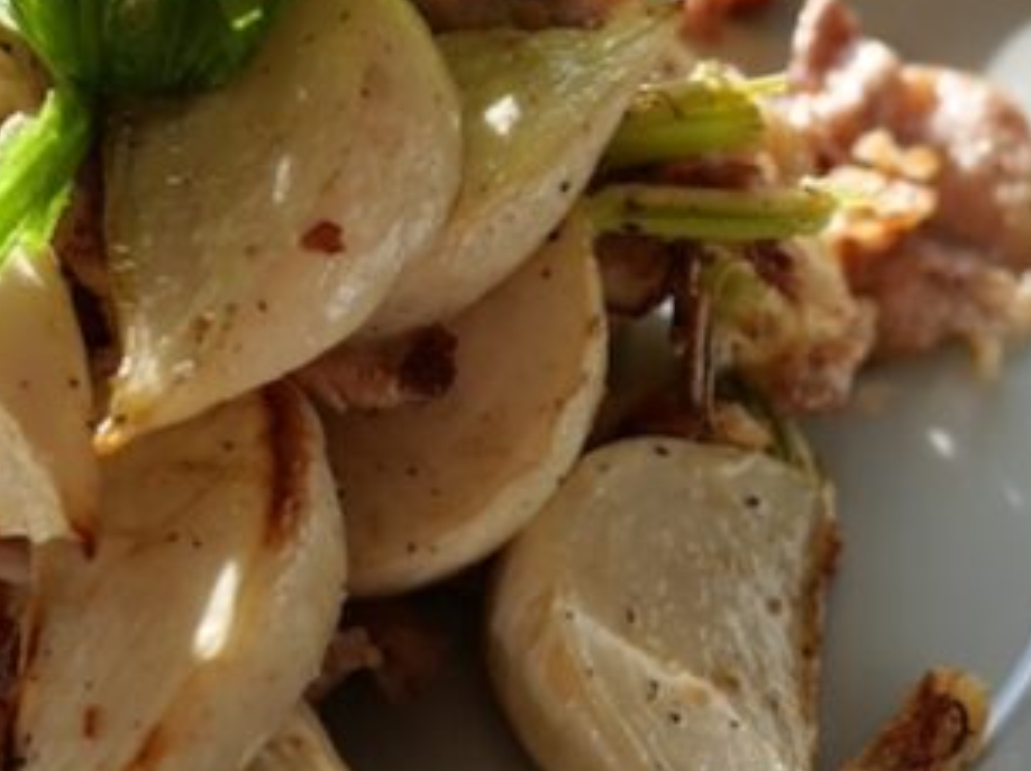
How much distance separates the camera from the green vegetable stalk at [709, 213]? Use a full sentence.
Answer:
The range from the camera to the green vegetable stalk at [709, 213] is 0.341 m.
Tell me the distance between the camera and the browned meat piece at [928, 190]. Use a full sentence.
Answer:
The distance between the camera and the browned meat piece at [928, 190] comes out to 0.374 m.
